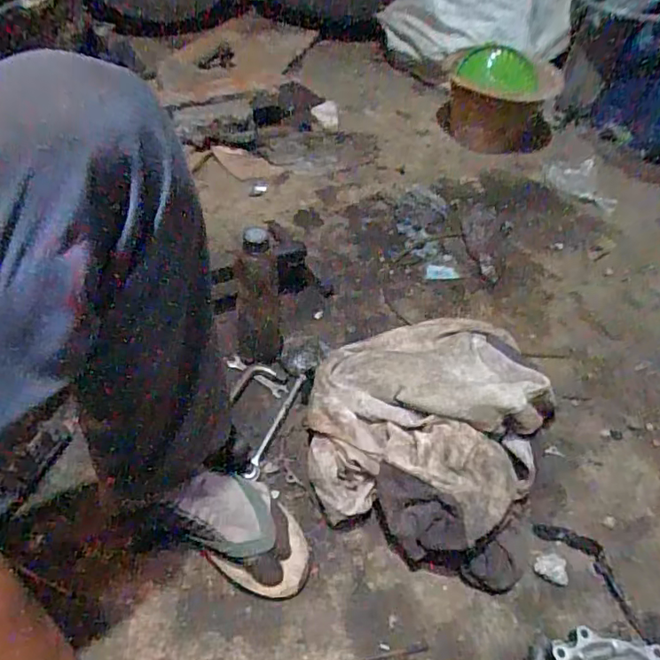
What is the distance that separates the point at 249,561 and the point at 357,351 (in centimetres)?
31.9

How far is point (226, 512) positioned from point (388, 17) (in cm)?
134.7

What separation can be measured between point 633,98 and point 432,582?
118.9 centimetres

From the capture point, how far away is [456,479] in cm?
63.1

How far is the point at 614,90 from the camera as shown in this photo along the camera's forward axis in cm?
125.5

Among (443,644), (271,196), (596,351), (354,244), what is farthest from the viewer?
(271,196)

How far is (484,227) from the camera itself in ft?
3.416

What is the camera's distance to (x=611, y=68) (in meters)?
1.235

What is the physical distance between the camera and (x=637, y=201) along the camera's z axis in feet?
3.798

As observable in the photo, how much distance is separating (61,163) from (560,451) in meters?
0.717

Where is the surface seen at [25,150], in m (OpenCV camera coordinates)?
(-0.181, -0.107, 0.321)

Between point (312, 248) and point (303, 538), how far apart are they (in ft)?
1.719

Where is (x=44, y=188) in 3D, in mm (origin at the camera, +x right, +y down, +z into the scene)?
(-179, -89, 338)

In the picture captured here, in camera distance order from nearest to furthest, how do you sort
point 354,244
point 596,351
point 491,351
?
point 491,351, point 596,351, point 354,244

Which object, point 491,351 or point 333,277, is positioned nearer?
point 491,351

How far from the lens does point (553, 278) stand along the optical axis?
0.981 meters

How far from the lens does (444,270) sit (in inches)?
38.98

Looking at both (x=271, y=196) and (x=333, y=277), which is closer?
(x=333, y=277)

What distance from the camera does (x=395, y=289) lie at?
0.964 meters

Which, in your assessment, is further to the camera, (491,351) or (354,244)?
(354,244)

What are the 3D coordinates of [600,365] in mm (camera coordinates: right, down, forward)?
(435, 56, 870)

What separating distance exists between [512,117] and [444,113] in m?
0.151

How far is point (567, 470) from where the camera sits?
2.477ft
